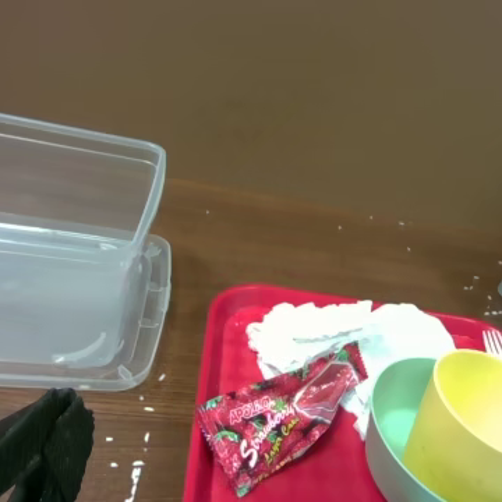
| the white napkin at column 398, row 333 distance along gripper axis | 23.4 cm. |
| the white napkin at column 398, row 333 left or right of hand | Right. |
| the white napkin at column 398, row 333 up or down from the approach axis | Down. |
